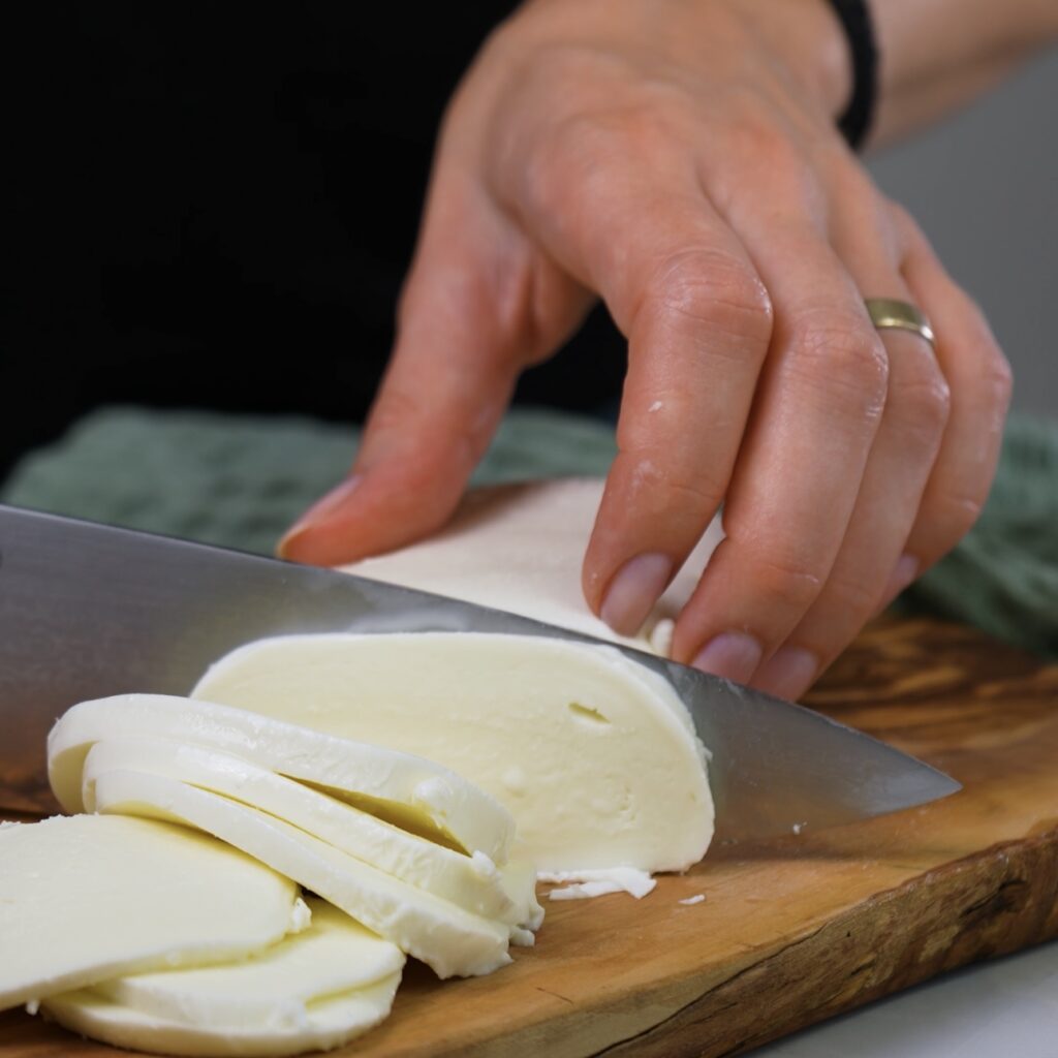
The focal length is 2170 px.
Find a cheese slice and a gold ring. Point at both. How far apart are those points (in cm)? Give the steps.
Cheese slice: pixel (505, 730), depth: about 31.7 cm
Gold ring: pixel (898, 316), depth: about 34.4 cm
Difference in the image plane: about 8.8 cm
Depth difference = 34.4 - 31.7 = 2.7 cm
Straight-line distance = sqrt(difference in the image plane^2 + depth difference^2) = sqrt(8.8^2 + 2.7^2) = 9.2 cm
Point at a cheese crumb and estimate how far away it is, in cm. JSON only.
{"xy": [599, 882], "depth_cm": 31.5}
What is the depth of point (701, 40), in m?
0.392
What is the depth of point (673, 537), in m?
0.321
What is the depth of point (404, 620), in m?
0.326
